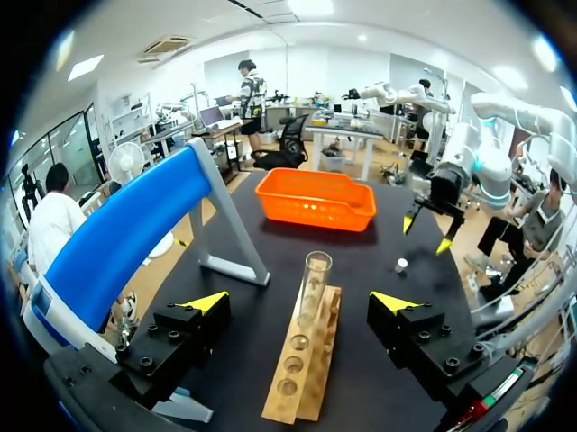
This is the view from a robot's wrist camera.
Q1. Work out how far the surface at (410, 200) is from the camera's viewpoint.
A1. The camera is 60.0 centimeters from the surface at (410, 200).

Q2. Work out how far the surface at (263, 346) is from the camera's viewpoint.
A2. About 26.3 centimeters from the camera.

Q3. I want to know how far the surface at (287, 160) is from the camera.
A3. About 172.4 centimeters from the camera.

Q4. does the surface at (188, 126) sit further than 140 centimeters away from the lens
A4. yes

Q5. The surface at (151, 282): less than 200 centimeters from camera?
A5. yes

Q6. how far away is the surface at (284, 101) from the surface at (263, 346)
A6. That's roughly 466.9 centimeters.

